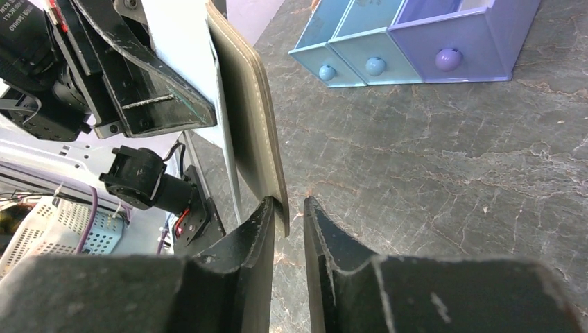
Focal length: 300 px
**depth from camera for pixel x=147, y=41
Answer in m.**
0.211 m

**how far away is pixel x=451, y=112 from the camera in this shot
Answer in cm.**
26.1 cm

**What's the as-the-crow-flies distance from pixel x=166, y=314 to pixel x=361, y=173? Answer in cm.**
28.6 cm

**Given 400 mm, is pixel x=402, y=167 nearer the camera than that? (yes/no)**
Yes

